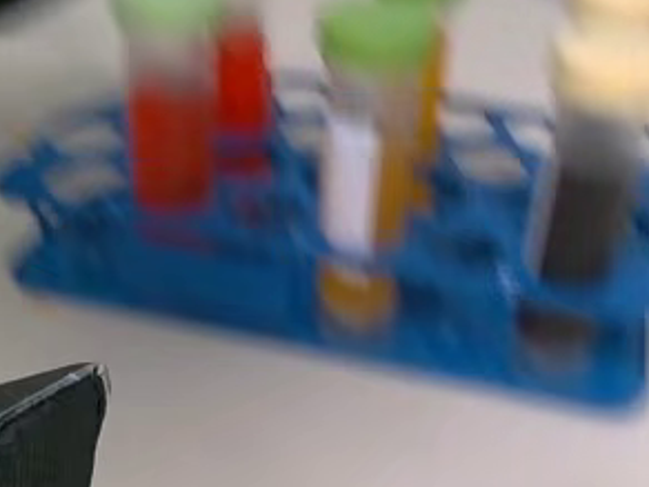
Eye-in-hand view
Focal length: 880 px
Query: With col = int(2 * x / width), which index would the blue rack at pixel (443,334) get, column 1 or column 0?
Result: column 1
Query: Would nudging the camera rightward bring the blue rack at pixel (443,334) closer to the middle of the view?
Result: yes
